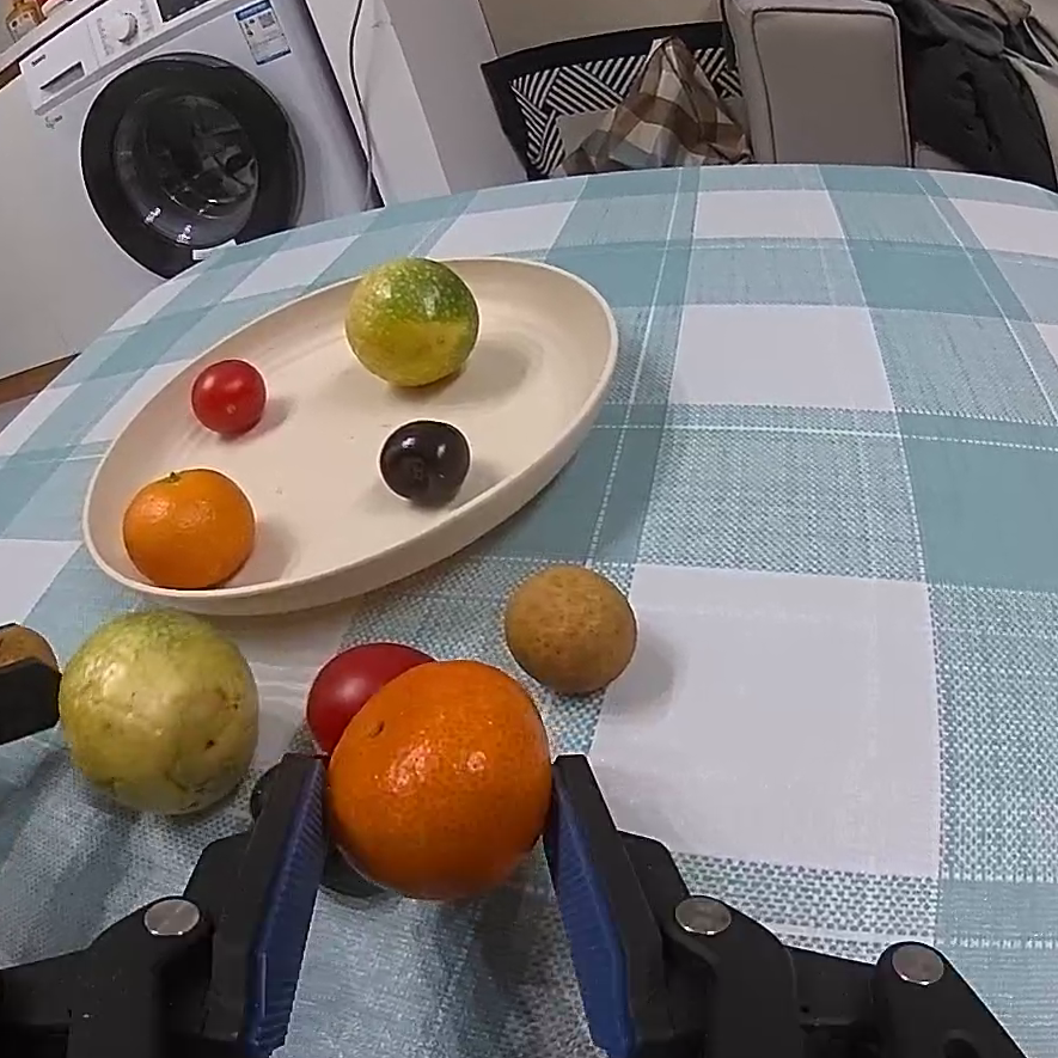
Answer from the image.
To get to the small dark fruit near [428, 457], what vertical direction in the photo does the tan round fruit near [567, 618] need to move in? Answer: up
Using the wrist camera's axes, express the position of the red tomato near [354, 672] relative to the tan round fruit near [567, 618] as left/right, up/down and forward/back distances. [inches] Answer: left 1.7; down 0.4; forward 0.2
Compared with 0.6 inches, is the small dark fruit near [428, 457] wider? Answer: yes
